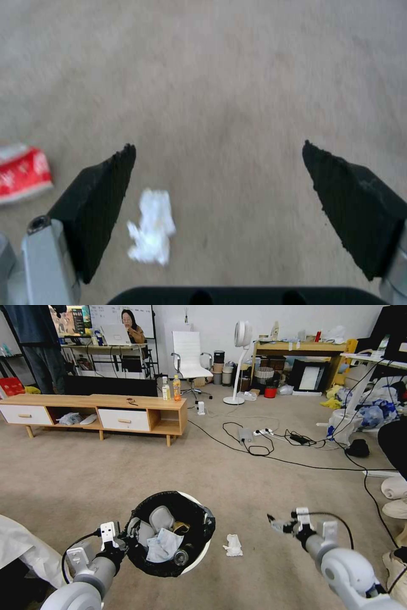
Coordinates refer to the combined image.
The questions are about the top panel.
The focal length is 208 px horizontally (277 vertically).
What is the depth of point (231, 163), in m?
0.49
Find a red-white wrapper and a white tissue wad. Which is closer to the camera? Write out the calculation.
Red-white wrapper: pixel (20, 173), depth ≈ 46.0 cm
White tissue wad: pixel (152, 226), depth ≈ 40.0 cm
Compare the depths: 40.0 < 46.0
Closer to the camera: white tissue wad
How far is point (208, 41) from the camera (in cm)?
72.5
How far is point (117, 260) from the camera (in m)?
0.40
